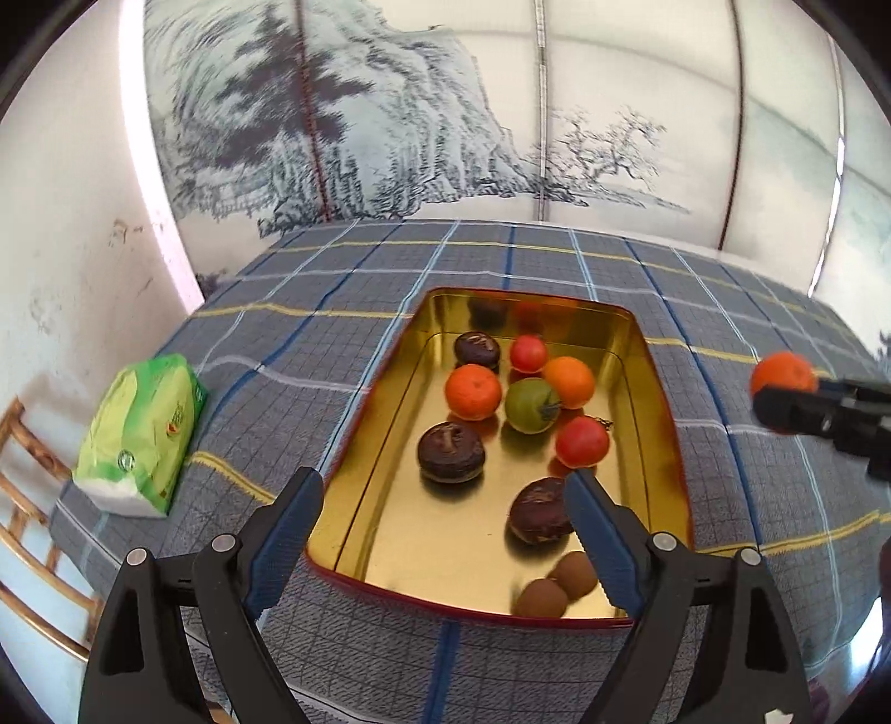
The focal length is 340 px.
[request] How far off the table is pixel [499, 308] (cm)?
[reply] Approx. 3.4cm
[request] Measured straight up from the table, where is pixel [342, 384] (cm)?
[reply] Approx. 0.0cm
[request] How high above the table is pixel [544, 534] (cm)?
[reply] Approx. 2.4cm
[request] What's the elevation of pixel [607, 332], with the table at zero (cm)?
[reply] Approx. 2.4cm
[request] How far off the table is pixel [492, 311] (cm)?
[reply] Approx. 3.0cm
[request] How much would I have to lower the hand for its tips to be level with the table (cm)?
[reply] Approx. 7.1cm
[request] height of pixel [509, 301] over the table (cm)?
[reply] Approx. 4.2cm
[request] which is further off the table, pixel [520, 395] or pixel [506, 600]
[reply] Pixel [520, 395]
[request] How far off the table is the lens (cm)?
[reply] Approx. 18.4cm
